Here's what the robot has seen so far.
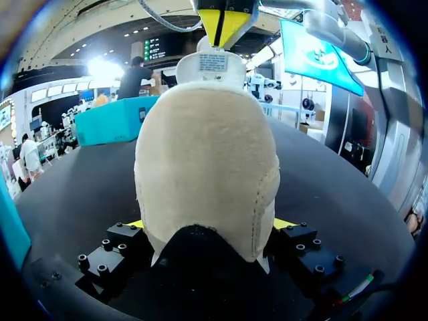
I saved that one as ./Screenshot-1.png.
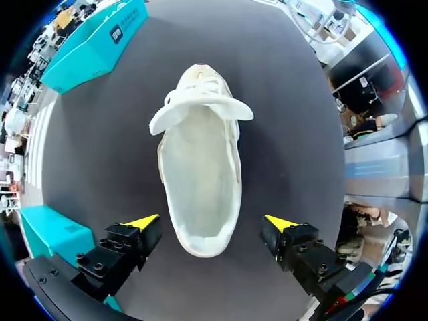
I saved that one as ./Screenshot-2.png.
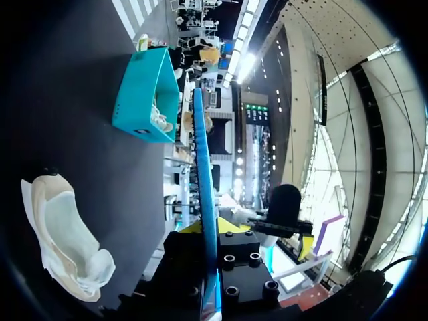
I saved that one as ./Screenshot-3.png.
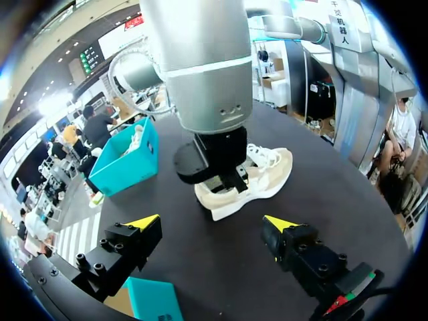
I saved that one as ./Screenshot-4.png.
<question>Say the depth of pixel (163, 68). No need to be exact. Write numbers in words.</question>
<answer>Ten centimetres.</answer>
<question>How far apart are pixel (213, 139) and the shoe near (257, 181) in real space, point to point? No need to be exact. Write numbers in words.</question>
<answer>Eighteen centimetres.</answer>
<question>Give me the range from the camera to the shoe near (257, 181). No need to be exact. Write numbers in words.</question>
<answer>Thirty-one centimetres.</answer>
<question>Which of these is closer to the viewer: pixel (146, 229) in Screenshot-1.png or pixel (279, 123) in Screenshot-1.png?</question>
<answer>Pixel (146, 229) in Screenshot-1.png.</answer>
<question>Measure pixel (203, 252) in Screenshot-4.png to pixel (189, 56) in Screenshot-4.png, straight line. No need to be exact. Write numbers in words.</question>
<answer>Thirty-five centimetres.</answer>
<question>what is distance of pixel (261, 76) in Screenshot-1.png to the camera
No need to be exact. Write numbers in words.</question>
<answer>Two hundred forty-two centimetres.</answer>
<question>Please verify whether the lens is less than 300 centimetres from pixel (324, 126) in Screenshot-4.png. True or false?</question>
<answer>True.</answer>
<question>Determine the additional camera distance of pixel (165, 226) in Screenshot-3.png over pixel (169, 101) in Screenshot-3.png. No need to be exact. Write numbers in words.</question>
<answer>Two hundred ninety centimetres.</answer>
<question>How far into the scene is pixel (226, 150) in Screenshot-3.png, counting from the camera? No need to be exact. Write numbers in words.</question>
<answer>Six hundred forty-four centimetres.</answer>
